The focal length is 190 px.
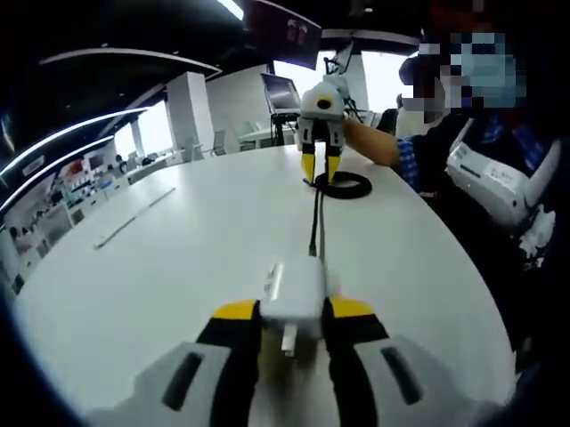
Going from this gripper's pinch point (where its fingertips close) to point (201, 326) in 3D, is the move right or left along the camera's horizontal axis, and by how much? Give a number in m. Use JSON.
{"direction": "left", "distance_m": 0.065}

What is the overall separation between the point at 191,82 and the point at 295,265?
5.085m

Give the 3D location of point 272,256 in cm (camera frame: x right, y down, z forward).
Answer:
(-1.6, 4.3, 18.1)

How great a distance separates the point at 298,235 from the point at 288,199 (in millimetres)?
100

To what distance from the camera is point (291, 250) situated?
0.186m

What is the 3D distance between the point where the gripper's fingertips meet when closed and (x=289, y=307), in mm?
38

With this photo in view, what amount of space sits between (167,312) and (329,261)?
15.6cm

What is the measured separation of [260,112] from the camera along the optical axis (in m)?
4.533

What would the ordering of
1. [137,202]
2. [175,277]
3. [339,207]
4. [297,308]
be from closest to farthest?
[297,308] → [175,277] → [339,207] → [137,202]

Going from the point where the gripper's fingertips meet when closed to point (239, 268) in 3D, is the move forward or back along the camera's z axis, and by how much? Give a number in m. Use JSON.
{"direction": "forward", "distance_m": 0.046}

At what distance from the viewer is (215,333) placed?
0.210ft

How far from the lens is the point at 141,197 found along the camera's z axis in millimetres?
487

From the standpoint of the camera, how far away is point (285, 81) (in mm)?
929

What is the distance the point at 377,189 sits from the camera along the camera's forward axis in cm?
28.7

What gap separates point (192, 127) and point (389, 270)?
187.80 inches

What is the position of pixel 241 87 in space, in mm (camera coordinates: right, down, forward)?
(-1310, -3481, 4266)

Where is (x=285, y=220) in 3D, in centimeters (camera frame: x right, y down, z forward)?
(-0.4, 0.9, 23.9)

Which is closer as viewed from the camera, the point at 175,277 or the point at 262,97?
the point at 175,277

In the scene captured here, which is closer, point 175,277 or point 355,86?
point 175,277

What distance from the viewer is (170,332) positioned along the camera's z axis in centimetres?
10.6

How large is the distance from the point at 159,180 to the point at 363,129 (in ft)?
2.630

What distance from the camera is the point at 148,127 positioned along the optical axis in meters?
4.654

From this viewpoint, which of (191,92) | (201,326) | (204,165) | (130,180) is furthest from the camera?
(191,92)

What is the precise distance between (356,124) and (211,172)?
1.508 feet

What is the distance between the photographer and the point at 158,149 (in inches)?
194.63

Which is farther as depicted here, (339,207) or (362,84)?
(362,84)

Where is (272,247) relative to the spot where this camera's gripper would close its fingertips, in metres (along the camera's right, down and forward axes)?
(-0.015, -0.014, 0.069)
